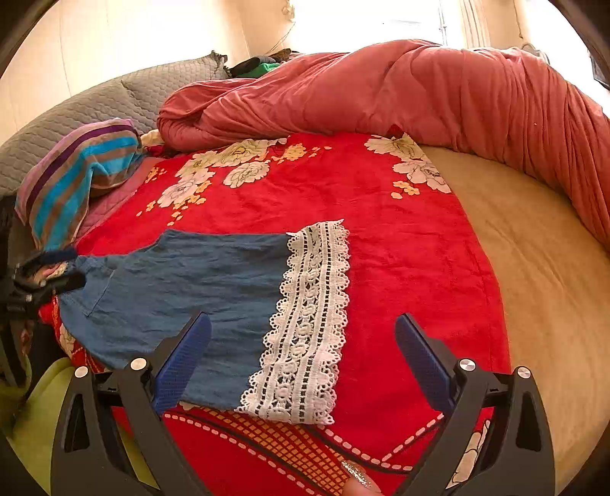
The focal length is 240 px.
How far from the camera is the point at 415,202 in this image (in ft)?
0.961

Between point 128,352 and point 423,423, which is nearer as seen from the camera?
point 423,423

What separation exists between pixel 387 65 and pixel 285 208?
506 mm

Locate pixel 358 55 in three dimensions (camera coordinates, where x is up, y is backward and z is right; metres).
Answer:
(0.548, -0.469, 0.155)

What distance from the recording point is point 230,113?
0.635 m

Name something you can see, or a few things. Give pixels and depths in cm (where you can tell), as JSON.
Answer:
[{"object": "red floral blanket", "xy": [400, 237], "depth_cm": 25.2}, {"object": "striped cloth", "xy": [76, 179]}, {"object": "rolled pink duvet", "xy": [419, 95], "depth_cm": 42.0}, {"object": "grey pillow", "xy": [114, 99]}]

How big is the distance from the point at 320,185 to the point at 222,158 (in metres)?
0.364

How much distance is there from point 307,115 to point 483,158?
46.5 cm

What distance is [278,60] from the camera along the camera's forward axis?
5.361ft

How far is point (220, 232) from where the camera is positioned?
344mm

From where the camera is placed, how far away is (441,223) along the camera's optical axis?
0.255 meters

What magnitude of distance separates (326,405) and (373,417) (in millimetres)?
40

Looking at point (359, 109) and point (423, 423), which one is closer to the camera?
point (423, 423)

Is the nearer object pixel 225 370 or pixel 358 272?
pixel 225 370

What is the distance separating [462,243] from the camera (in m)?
0.227

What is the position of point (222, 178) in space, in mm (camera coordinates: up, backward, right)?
(168, -497, -185)

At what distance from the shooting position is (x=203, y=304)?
23.4cm

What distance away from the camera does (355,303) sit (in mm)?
202
